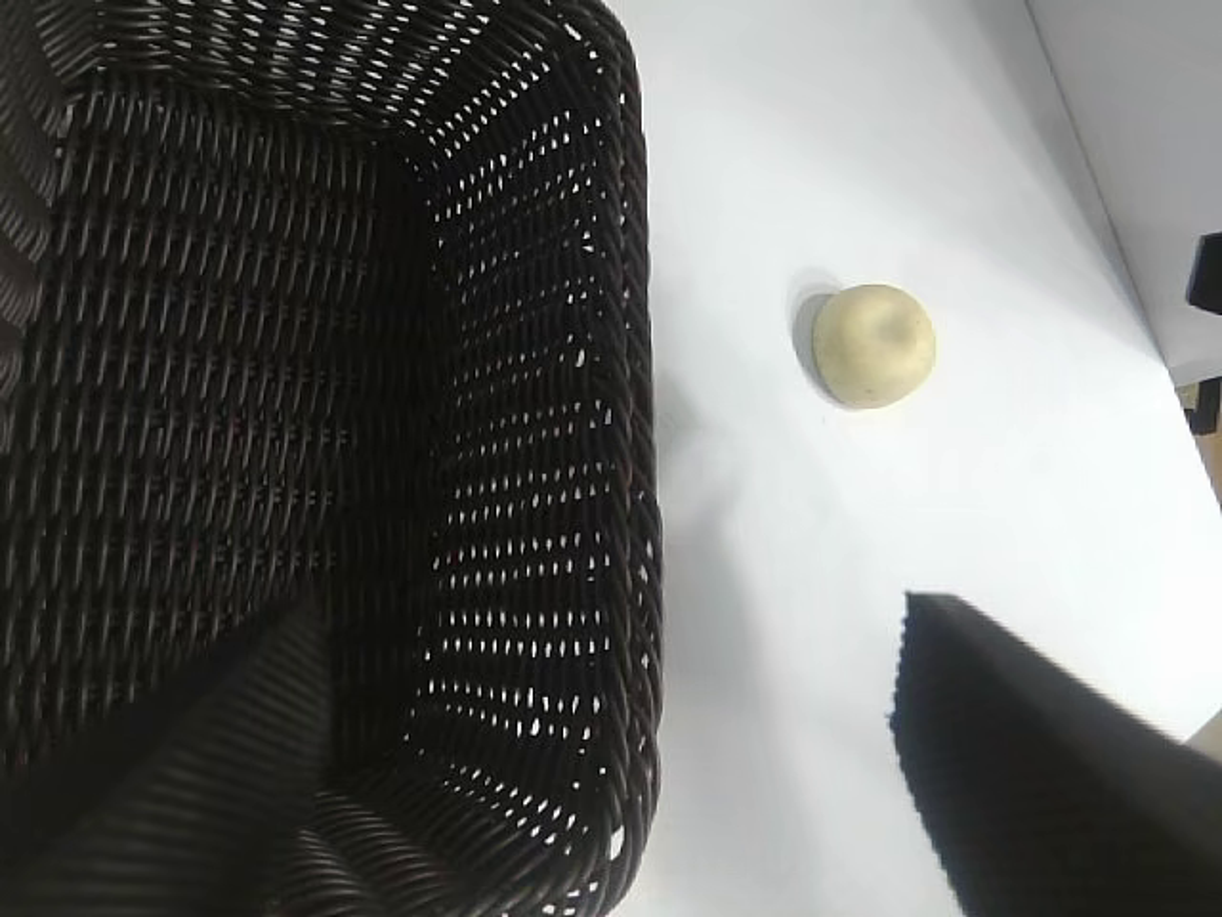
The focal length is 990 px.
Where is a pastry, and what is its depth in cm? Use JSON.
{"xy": [877, 344], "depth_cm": 61.2}
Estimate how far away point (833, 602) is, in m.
0.56
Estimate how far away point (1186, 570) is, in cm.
79.2
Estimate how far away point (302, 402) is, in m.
0.37
